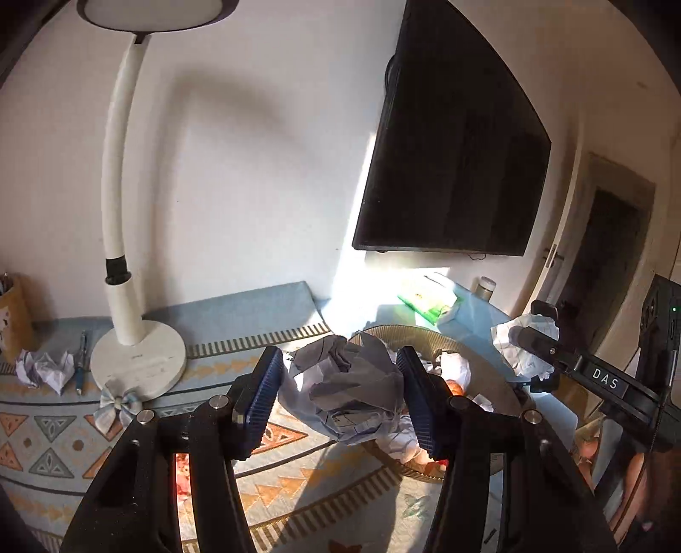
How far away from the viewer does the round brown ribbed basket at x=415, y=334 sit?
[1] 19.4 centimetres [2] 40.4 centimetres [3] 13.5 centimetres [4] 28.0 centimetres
[2]
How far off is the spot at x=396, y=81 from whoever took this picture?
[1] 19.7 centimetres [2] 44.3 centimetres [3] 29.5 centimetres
[3]
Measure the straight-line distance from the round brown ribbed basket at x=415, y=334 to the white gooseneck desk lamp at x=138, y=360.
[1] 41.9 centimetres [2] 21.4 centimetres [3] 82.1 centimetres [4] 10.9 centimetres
[1]
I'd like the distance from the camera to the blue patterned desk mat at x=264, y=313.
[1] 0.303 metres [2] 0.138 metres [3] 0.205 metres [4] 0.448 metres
[4]
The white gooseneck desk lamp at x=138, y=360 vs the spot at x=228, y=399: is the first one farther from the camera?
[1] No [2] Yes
[2]
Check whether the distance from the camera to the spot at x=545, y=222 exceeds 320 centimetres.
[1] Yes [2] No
[2]
